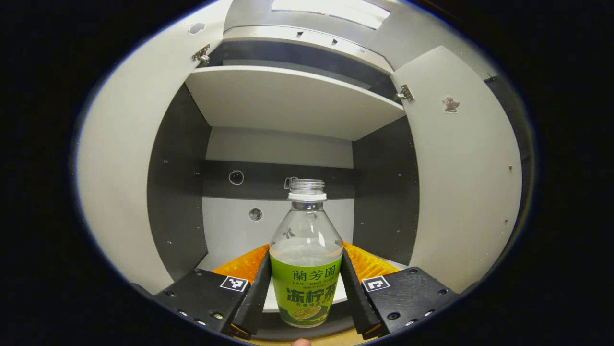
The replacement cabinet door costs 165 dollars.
Input: what is distance of the bottle at x=305, y=269 to the camera
Answer in a sentence.
Output: It's about 8.9cm away.
Input: Looking at this photo, would you say the spot at x=240, y=210 is nearer to the camera than the spot at x=411, y=187? True or false?
Output: false
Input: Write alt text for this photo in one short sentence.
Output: A gripper holds a bottle with a green label in front of an open cabinet.
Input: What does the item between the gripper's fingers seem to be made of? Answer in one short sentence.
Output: It seems to be made of clear plastic.
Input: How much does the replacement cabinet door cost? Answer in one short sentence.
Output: The replacement cabinet door costs 165 dollars.
Input: quick q: the spot at x=399, y=239 under 70cm from the cam? True or false?
Output: true
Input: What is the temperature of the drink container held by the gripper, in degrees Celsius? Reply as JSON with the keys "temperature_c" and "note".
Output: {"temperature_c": null, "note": "The temperature can't be told from the photo."}
